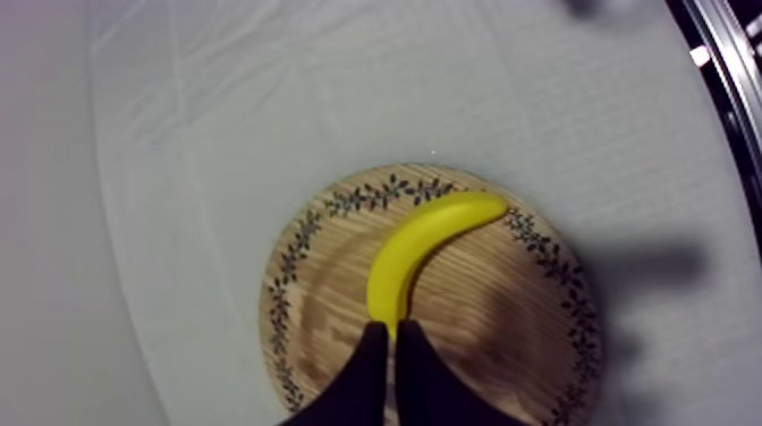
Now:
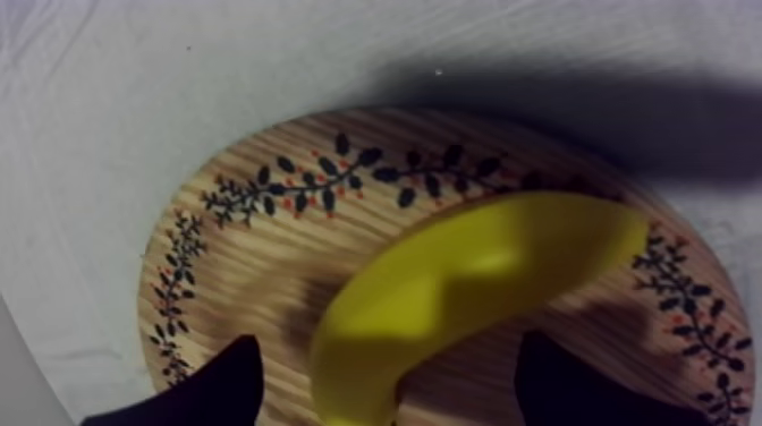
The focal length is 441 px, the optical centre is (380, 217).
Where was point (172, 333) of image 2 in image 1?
[286, 282]
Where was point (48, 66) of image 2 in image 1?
[225, 129]
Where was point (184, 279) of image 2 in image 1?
[303, 247]
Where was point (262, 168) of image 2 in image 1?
[356, 188]
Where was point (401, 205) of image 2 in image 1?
[415, 204]
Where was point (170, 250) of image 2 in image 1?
[298, 231]
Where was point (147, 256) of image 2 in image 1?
[283, 235]
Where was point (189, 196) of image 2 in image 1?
[317, 202]
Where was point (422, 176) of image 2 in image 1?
[423, 191]
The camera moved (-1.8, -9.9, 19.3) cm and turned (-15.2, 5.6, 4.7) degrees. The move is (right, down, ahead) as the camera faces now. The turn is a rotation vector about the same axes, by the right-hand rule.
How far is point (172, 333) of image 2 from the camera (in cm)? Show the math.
Match in image 1: (286, 282)
Lens distortion: too large to triangulate
Depth by eye: about 21.2 cm
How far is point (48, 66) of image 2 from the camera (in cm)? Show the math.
Match in image 1: (225, 129)
Lens distortion: too large to triangulate
Depth by eye: about 20.1 cm
